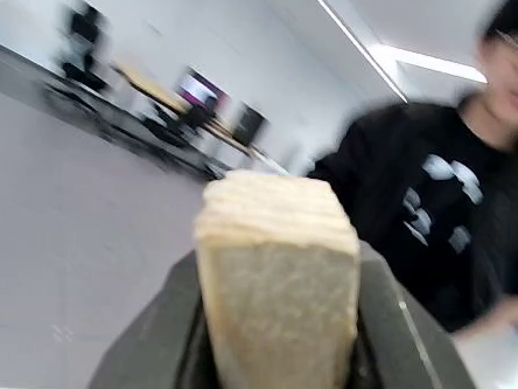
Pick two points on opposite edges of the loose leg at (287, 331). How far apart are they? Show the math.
Physical size ≈ 2.5 cm
Opposite edges: (209, 331), (356, 331)
Size in the image = 356 − 209 = 147 px
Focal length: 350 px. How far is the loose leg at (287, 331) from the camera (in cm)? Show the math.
Depth = focal length × physical size / size in the image = 350 × 2.5 / 147 = 6.0 cm
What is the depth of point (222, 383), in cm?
6.5
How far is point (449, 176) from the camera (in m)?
0.754
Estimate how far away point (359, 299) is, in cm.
6.3
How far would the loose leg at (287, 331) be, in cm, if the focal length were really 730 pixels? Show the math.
Depth = focal length × physical size / size in the image = 730 × 2.5 / 147 = 12.4 cm
